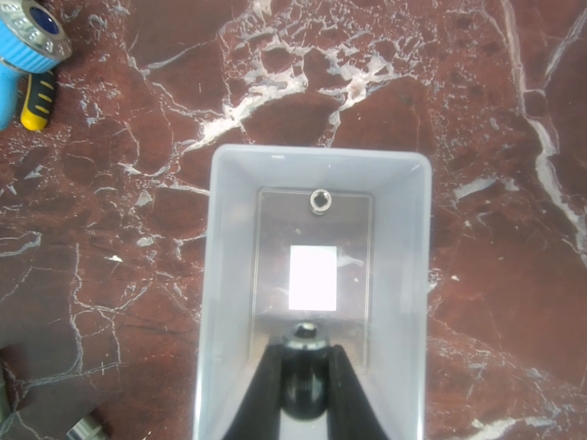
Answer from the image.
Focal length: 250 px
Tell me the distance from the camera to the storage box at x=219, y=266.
I'd estimate 132 millimeters.
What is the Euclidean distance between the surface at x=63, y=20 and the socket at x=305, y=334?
Roughly 303 millimeters in a straight line.
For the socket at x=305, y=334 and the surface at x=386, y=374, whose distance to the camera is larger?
That's the surface at x=386, y=374.
